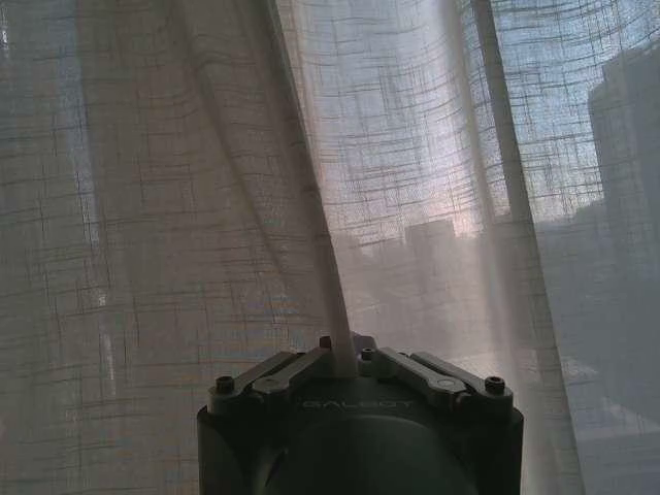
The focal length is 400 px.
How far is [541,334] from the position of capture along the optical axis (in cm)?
27.1
